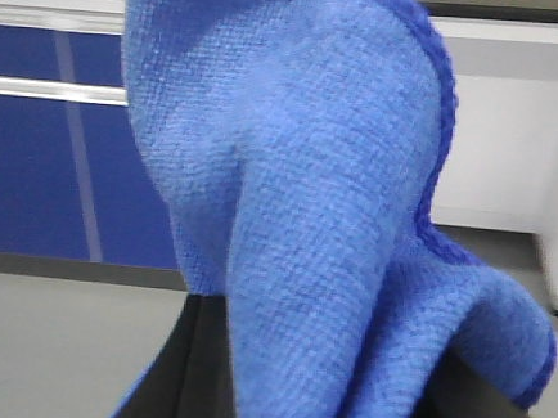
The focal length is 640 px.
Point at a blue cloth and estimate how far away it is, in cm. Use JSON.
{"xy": [288, 82], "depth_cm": 10.0}
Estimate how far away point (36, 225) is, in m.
1.437
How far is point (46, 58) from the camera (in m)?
1.195
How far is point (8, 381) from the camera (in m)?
1.293
